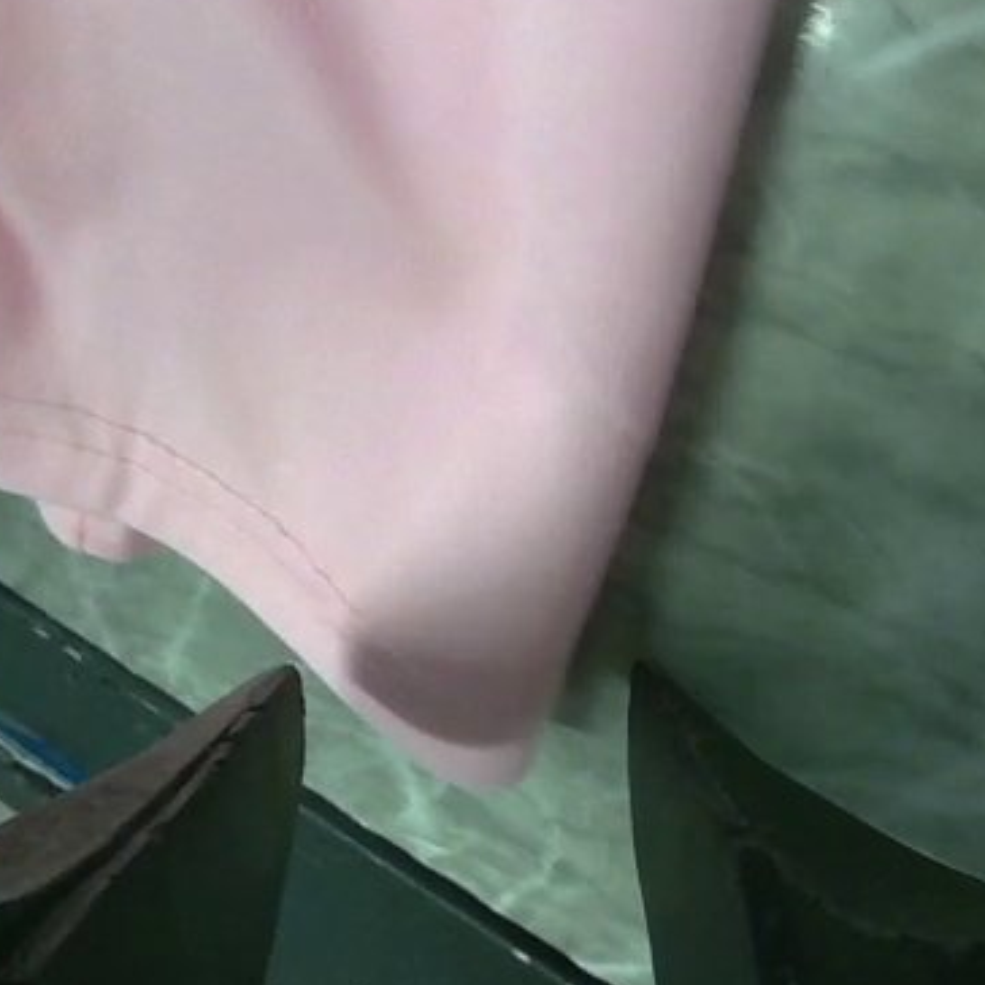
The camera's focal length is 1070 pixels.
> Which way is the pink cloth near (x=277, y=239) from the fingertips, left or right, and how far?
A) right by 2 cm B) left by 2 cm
B) left by 2 cm
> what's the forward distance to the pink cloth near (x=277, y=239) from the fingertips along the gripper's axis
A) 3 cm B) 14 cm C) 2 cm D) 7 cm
A) 3 cm
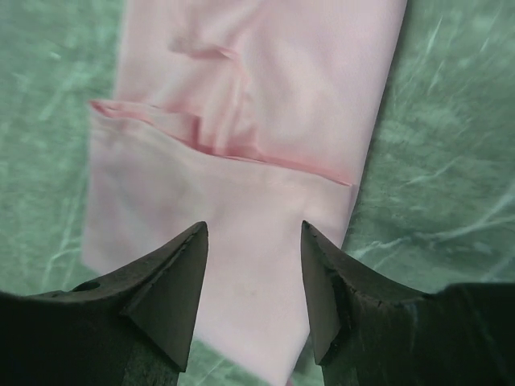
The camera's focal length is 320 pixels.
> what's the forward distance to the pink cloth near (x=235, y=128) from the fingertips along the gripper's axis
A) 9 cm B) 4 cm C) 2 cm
A) 9 cm
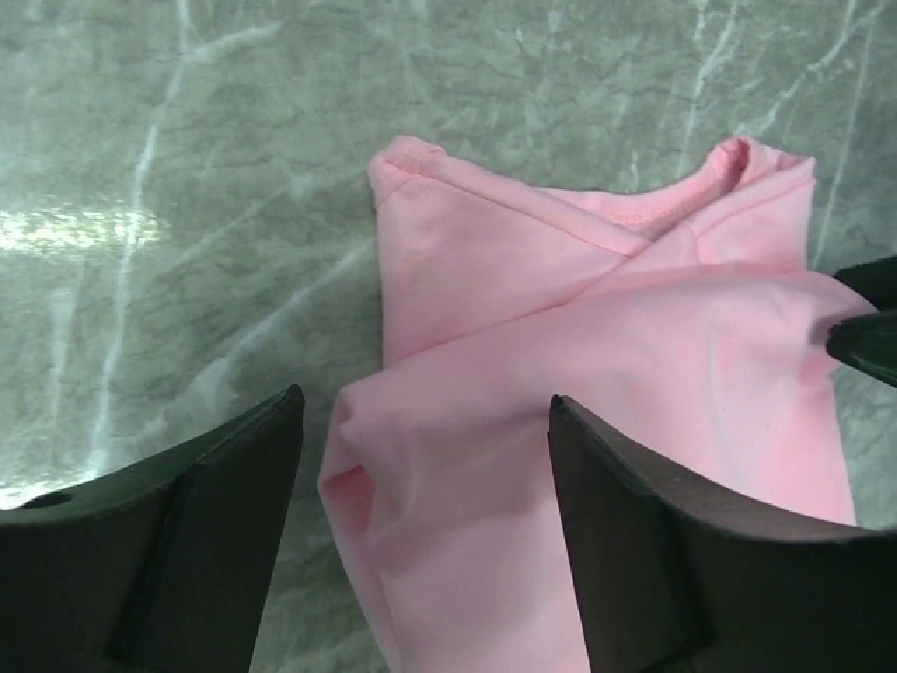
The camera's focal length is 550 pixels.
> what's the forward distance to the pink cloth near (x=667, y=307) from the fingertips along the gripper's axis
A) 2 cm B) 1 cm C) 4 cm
C) 4 cm
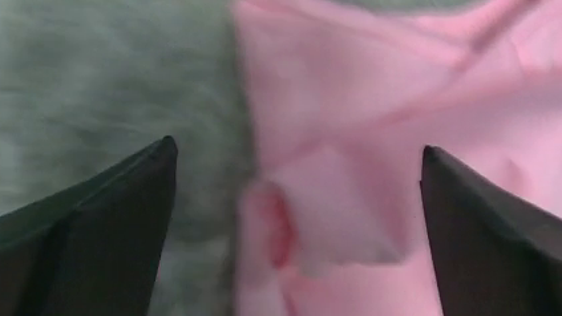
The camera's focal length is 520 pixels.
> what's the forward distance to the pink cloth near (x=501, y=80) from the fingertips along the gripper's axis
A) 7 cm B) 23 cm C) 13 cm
A) 7 cm
